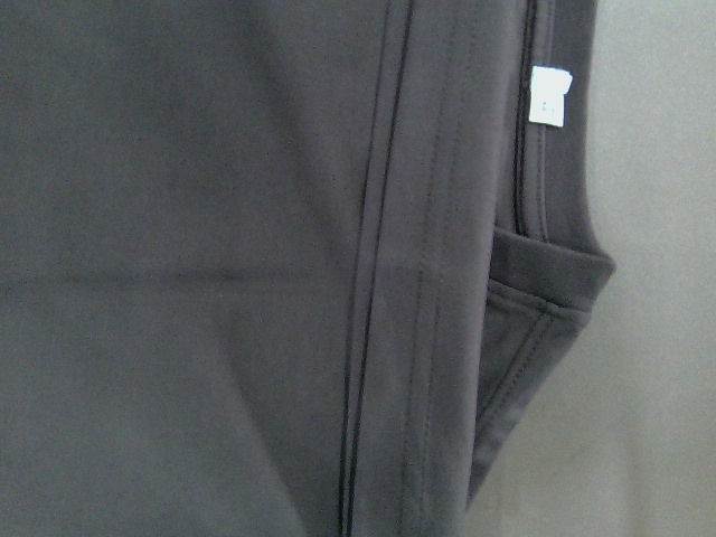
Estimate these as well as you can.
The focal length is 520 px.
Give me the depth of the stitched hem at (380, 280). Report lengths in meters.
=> About 0.169 meters from the camera.
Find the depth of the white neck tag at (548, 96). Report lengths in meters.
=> Roughly 0.173 meters from the viewpoint.
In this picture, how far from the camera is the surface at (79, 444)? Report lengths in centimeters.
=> Its depth is about 16.7 centimeters.
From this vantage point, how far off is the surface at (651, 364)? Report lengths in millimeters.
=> Maybe 172 millimeters.
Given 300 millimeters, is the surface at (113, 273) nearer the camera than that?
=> yes
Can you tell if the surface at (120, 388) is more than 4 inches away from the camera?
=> yes
